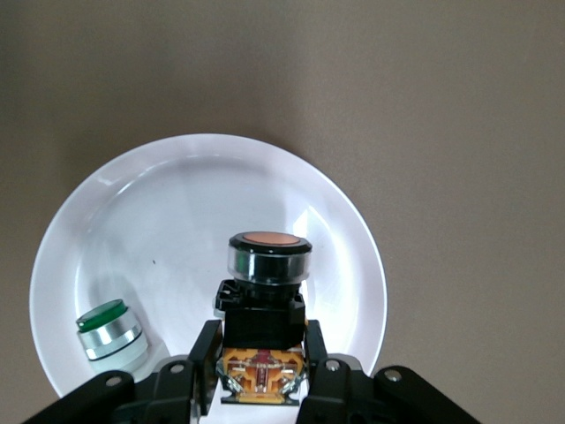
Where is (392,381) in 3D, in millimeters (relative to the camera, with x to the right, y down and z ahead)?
(33, 52, 105)

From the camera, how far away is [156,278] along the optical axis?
0.190m

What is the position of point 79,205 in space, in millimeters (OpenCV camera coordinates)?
(-103, -4, 171)

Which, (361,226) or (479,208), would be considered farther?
(479,208)

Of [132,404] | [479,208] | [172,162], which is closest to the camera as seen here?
[132,404]

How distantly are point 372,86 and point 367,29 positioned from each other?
30 millimetres

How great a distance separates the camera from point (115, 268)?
0.613 ft

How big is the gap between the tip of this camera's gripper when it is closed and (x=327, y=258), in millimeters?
56

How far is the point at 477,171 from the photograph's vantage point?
195 millimetres

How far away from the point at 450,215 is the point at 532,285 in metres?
0.070

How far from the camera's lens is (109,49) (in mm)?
176

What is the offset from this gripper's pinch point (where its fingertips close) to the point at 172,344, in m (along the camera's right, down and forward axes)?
(-0.053, 0.016, 0.031)

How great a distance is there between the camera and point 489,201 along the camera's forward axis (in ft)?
0.650

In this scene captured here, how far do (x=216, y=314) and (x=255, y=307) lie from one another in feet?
0.058

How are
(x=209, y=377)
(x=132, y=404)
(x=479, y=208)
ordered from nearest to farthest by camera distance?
(x=132, y=404) → (x=209, y=377) → (x=479, y=208)

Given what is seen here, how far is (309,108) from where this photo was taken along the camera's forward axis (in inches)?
7.30

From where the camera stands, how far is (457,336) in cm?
20.8

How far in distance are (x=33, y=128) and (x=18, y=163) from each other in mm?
21

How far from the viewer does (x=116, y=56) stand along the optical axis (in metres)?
0.176

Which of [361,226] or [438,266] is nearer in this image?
[361,226]

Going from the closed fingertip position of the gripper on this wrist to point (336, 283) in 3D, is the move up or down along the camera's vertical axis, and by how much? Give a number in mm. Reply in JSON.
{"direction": "up", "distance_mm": 21}

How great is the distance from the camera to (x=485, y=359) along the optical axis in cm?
21.1

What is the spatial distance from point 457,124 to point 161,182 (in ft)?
0.544

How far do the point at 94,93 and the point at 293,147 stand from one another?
0.356 feet

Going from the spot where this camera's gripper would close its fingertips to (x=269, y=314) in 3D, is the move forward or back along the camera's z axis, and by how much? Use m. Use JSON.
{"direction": "back", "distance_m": 0.032}

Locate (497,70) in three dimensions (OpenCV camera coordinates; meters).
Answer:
(0.119, -0.080, 0.189)

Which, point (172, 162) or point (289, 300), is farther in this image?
point (172, 162)
